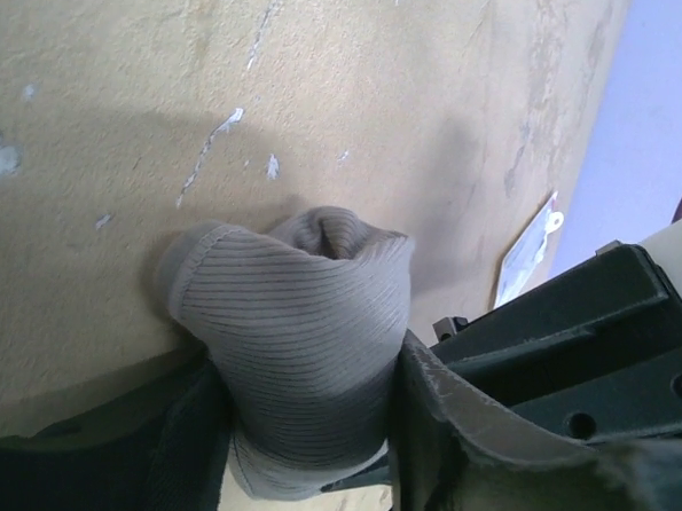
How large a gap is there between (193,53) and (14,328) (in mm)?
68

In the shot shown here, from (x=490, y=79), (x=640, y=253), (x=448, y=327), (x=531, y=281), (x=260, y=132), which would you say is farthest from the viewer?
(x=531, y=281)

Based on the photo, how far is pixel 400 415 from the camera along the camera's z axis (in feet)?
0.423

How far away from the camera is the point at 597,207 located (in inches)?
26.60

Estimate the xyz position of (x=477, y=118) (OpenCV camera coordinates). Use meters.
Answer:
(0.076, -0.076, 0.272)

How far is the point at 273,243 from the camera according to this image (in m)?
0.114

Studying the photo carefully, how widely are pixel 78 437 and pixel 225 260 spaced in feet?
0.166

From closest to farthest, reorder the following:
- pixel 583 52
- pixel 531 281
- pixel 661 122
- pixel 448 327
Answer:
pixel 448 327 < pixel 583 52 < pixel 531 281 < pixel 661 122

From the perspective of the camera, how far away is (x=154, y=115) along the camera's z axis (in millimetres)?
106

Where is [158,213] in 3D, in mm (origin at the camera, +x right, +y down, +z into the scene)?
(-42, -10, 115)

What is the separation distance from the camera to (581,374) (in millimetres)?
170

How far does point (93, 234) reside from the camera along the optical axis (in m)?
0.102

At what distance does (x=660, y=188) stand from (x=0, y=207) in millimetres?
731

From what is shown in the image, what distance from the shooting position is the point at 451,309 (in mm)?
335

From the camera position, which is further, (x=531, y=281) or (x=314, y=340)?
(x=531, y=281)

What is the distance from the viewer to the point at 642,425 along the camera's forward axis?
146 millimetres

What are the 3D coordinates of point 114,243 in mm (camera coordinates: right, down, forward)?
(-49, -3, 107)

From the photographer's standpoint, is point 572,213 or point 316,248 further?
point 572,213

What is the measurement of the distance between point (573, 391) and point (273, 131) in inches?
4.82

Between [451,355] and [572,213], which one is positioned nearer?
[451,355]

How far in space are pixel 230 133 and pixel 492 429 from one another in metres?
0.092

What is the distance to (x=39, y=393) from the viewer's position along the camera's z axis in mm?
102
